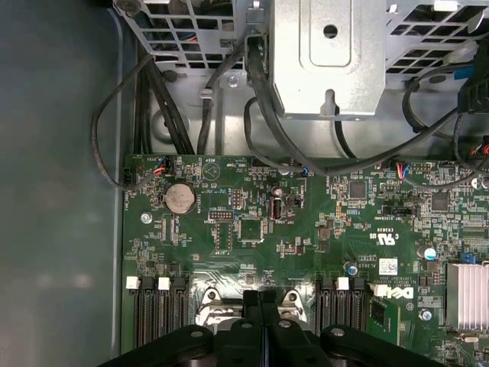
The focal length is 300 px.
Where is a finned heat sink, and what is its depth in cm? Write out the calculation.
Pixel: (467, 294)
Opposite edges: (467, 264), (467, 330)
Span in the image = 330 - 264 = 66 px
Actual span ~ 4.6 cm
Depth = focal length * actual span / span in the image = 300 * 4.6 / 66 = 20.9 cm
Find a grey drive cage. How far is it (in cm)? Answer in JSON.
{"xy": [329, 61], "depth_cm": 12.9}
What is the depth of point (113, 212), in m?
0.201
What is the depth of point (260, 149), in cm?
22.3
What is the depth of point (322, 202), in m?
0.210
